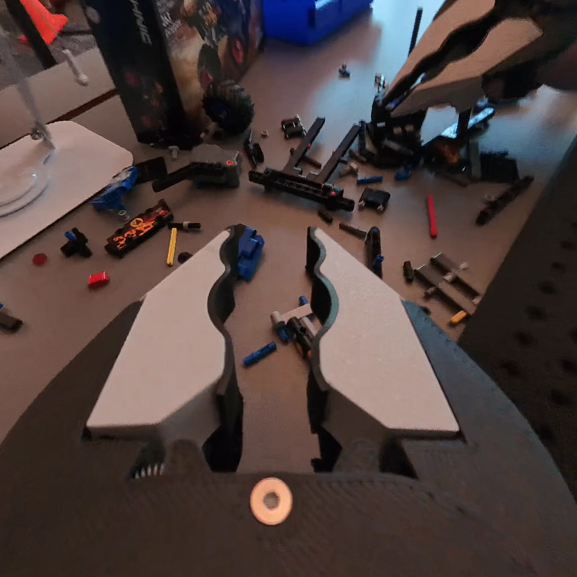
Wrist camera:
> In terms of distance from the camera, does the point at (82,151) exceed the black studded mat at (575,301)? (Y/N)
Y.
